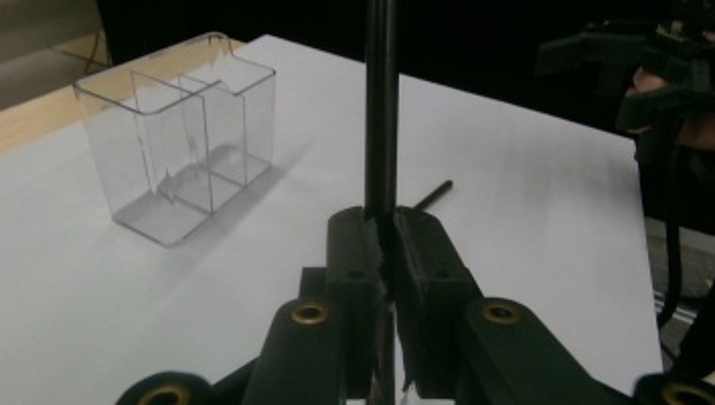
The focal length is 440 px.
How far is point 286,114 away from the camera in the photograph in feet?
1.497

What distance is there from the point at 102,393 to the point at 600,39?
42.0 centimetres

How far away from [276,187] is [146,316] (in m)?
0.148

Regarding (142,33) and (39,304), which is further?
(142,33)

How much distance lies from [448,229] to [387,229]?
0.270 m

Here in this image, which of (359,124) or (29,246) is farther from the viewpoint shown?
(359,124)

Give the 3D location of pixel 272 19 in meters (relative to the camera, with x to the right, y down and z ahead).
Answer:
(-0.221, -0.474, 1.142)

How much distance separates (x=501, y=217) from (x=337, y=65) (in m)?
0.315

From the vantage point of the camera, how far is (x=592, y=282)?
1.071 feet

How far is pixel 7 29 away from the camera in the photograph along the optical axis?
4.092ft

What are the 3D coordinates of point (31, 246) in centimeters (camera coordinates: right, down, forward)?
(-21.2, 2.8, 27.3)

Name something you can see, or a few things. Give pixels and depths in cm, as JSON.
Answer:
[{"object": "held brush", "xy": [379, 96], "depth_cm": 8.7}]

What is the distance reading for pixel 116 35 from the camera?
1.232 metres

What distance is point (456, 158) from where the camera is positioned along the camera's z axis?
43.5cm

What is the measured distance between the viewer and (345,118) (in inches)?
18.45

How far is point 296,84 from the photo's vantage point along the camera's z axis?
0.517m

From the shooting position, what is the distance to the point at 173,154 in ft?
0.849

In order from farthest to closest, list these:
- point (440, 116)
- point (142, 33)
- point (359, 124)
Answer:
point (142, 33) > point (440, 116) > point (359, 124)
